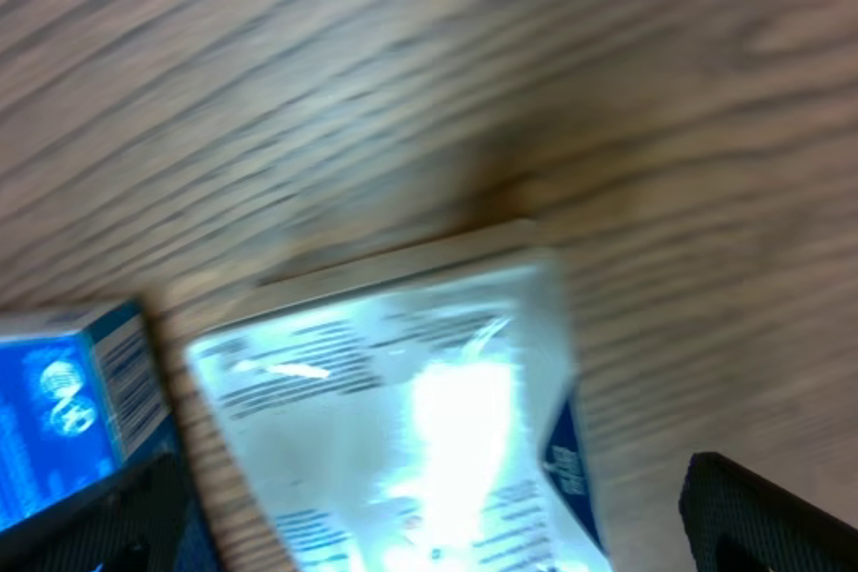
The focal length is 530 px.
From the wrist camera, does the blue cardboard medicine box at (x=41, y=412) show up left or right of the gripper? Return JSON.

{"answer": "left"}

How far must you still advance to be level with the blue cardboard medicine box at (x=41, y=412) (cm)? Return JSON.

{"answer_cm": 2.9}

